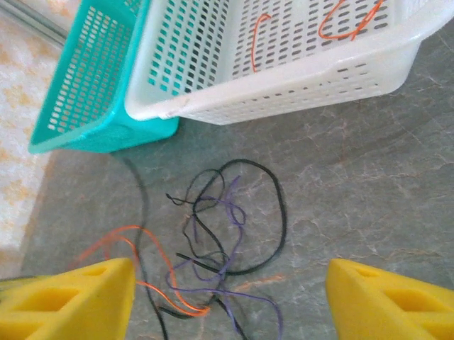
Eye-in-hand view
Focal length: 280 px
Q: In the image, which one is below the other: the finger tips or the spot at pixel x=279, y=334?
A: The spot at pixel x=279, y=334 appears below the finger tips in the image.
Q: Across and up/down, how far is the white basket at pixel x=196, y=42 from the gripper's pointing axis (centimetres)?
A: Move 4.1 centimetres left and 6.3 centimetres up.
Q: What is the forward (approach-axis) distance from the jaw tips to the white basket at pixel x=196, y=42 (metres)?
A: Estimated 0.291 metres.
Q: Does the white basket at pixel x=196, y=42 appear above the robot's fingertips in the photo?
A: Yes.
